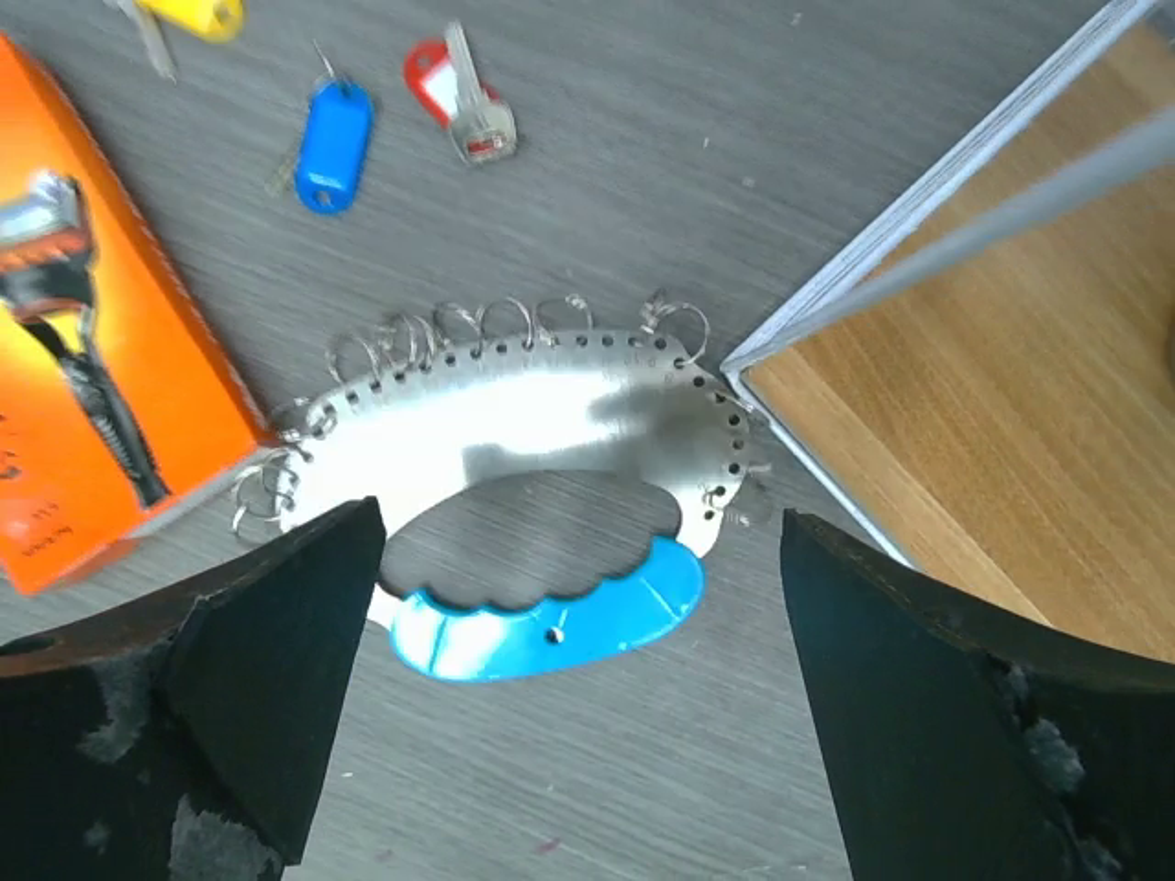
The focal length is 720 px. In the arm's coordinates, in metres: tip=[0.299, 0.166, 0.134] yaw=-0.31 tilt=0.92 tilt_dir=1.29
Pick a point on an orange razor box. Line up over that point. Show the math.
Orange razor box: pixel (133, 421)
Where the gripper would land: (593, 503)
Offset right in the image ≈ -0.157 m
Offset up in the image ≈ 0.027 m
Image right, in the arm's axes = (cos(yaw), sin(yaw)) = (cos(-0.31), sin(-0.31)) = (0.952, -0.305)
Image up, in the arm's axes = (-sin(yaw), cos(yaw)) = (0.305, 0.952)
Move = offset right × image right + offset up × image up = -0.157 × (0.952, -0.305) + 0.027 × (0.305, 0.952) = (-0.141, 0.074) m
Goal = tip + move = (0.299, 0.166) + (-0.141, 0.074) = (0.158, 0.240) m
Length of the move = √((-0.141)² + 0.074²) = 0.159 m
Lined up to begin with (within 0.02 m)? 0.159 ≥ 0.02, so no
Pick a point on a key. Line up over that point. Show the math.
Key: pixel (483, 133)
Where the gripper would land: (593, 503)
Offset right in the image ≈ -0.041 m
Offset up in the image ≈ 0.135 m
Image right, in the arm's axes = (cos(yaw), sin(yaw)) = (cos(-0.31), sin(-0.31)) = (0.952, -0.305)
Image up, in the arm's axes = (-sin(yaw), cos(yaw)) = (0.305, 0.952)
Move = offset right × image right + offset up × image up = -0.041 × (0.952, -0.305) + 0.135 × (0.305, 0.952) = (0.002, 0.141) m
Goal = tip + move = (0.299, 0.166) + (0.002, 0.141) = (0.301, 0.307) m
Length of the move = √(0.002² + 0.141²) = 0.141 m
Lined up to begin with (within 0.02 m)? 0.141 ≥ 0.02, so no
